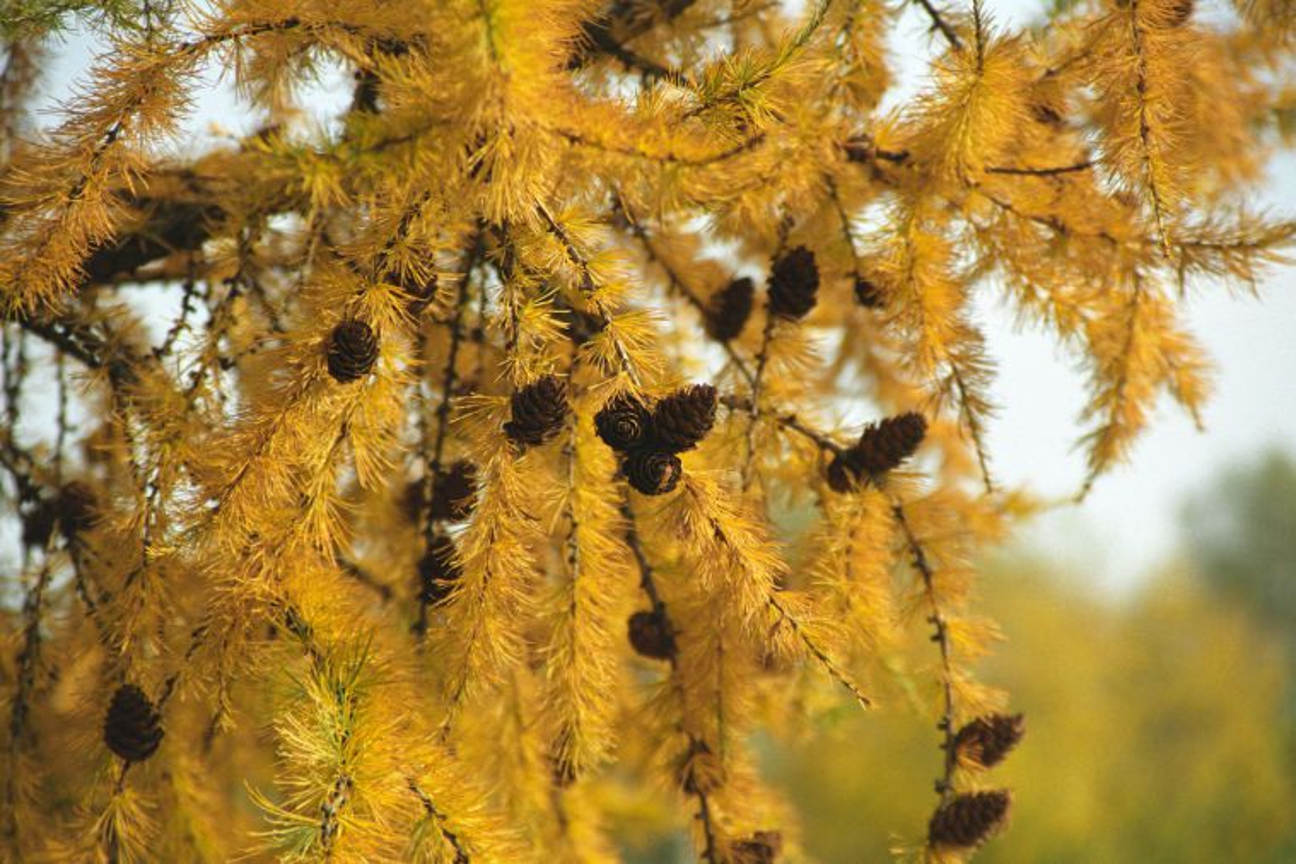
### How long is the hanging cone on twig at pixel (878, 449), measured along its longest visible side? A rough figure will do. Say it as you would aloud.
Forty-four millimetres

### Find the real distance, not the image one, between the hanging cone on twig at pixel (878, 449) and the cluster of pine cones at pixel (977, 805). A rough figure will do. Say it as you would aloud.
One hundred thirty-six millimetres

